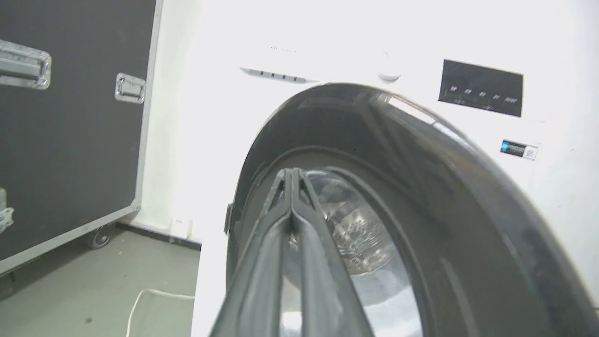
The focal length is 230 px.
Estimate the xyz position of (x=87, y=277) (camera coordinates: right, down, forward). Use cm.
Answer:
(-80.5, 43.6, 83.7)

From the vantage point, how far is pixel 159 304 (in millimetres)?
777

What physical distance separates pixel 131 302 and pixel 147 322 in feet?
0.39

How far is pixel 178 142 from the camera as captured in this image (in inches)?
40.38

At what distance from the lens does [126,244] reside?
3.577ft

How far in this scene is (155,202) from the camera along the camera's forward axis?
108.4 cm

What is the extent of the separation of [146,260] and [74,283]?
0.25 m

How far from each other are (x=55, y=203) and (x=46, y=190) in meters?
0.07

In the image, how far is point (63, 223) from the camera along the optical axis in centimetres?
81.2

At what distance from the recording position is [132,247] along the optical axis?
107.6cm

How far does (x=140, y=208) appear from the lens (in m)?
1.10

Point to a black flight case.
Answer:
[69,117]

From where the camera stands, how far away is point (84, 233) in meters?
0.90

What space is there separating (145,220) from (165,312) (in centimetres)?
51.3

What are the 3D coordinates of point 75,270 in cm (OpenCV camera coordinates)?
(-87.8, 42.1, 85.9)

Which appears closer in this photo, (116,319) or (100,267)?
(116,319)
